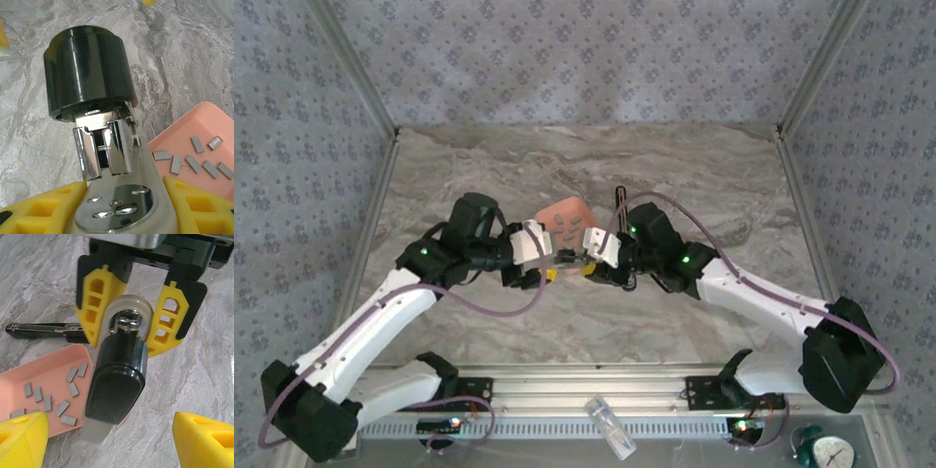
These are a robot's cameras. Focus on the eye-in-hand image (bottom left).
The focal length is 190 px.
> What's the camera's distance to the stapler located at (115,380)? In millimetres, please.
I'd say 93 millimetres.
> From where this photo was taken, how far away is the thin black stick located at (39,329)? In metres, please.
0.376 metres.
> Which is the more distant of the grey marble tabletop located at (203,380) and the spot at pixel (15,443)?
That would be the grey marble tabletop located at (203,380).
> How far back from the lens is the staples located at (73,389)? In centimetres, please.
That's 32.6 centimetres.
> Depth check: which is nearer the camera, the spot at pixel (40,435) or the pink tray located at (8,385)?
The spot at pixel (40,435) is nearer.
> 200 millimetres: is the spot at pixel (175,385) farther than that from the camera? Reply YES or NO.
YES
